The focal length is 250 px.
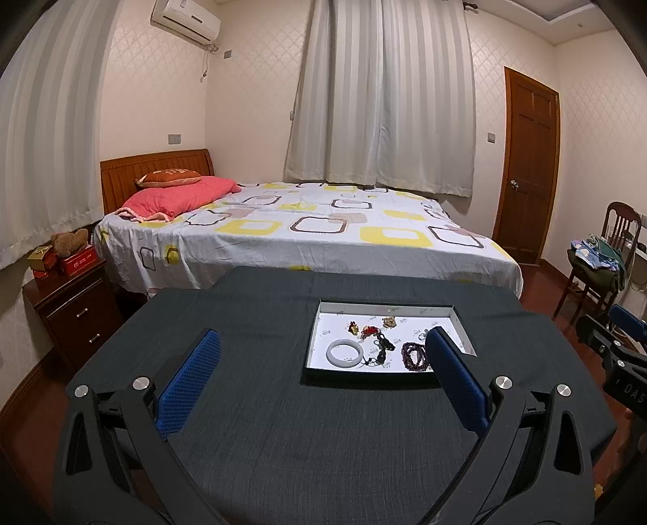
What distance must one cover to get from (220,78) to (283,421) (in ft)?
8.906

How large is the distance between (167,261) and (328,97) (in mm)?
1795

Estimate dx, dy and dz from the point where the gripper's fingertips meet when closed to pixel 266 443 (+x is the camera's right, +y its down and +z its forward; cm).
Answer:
(-8.1, 22.4, 14.7)

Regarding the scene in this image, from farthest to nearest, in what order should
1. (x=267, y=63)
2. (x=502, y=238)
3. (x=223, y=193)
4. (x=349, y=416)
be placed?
(x=502, y=238) → (x=267, y=63) → (x=223, y=193) → (x=349, y=416)

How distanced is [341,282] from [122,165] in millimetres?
1565

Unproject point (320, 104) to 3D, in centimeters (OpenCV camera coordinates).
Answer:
(-3.3, -133.3, 182.3)

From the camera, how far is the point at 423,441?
0.897 feet

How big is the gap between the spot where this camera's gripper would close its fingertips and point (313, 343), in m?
0.371

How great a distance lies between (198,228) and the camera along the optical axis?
95.0cm

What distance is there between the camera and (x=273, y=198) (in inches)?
60.92

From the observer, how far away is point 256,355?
17.44 inches

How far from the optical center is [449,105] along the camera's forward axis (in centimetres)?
163.5

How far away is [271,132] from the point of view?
6.649ft

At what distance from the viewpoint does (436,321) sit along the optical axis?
0.540 m

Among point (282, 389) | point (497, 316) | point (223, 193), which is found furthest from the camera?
point (223, 193)

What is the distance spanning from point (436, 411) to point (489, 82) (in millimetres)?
2639

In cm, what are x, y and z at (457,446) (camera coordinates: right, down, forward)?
(19.8, 27.6, 25.4)

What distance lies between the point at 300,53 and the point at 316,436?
100.84 inches

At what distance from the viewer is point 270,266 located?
2.783 feet

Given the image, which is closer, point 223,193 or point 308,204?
point 308,204

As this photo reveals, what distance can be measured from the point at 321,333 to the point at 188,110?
7.593 feet

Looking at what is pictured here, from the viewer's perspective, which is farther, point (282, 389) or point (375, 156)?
point (375, 156)

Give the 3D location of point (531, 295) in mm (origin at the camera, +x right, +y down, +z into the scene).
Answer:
(1767, 296, 1557)

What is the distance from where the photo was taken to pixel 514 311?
54.4cm

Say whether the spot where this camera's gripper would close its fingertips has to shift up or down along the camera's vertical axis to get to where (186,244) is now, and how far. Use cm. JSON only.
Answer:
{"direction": "up", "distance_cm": 9.9}

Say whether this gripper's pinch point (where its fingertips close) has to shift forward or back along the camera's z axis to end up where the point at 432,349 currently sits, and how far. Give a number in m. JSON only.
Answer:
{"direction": "back", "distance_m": 0.028}

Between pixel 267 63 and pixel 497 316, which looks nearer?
pixel 497 316
